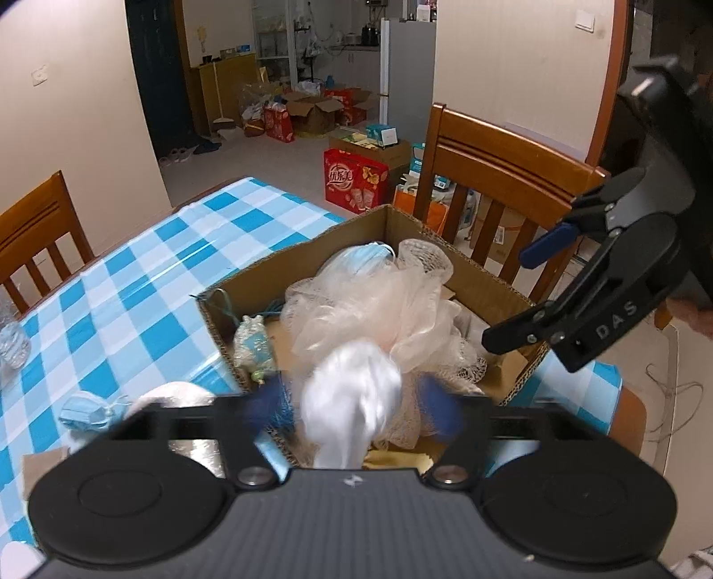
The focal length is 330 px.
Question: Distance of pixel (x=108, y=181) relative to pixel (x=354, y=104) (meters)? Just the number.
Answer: 2.48

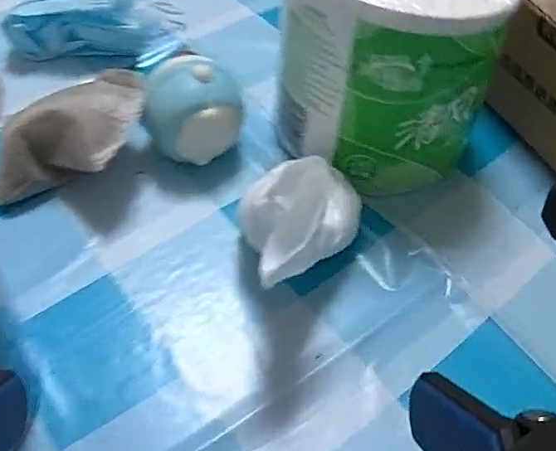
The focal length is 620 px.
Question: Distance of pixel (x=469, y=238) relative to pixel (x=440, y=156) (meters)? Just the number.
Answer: 0.04

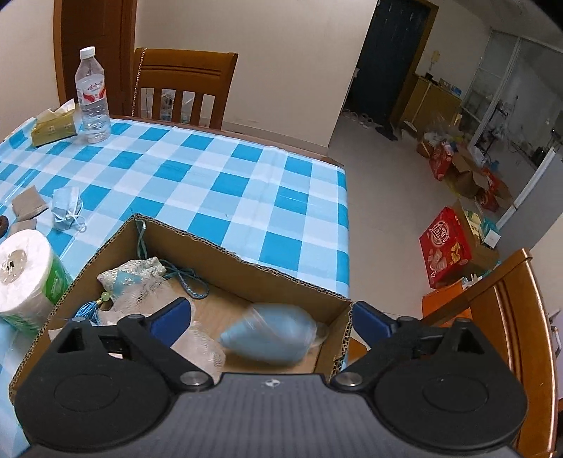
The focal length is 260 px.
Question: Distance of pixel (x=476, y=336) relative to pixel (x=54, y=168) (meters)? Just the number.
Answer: 0.63

